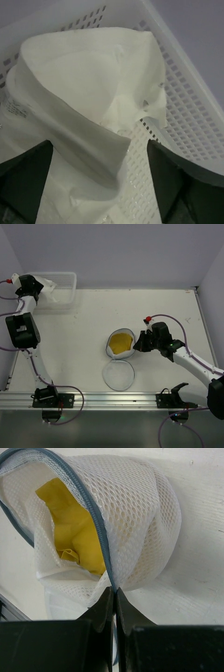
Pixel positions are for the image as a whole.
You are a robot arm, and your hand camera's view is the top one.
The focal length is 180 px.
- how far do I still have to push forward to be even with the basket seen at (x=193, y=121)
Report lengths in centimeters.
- approximately 9.7 cm
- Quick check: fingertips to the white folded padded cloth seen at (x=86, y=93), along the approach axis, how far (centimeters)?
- approximately 3.5 cm
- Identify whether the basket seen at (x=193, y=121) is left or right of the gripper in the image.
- right
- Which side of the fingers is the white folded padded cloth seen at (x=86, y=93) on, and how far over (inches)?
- 0.5 in to the left
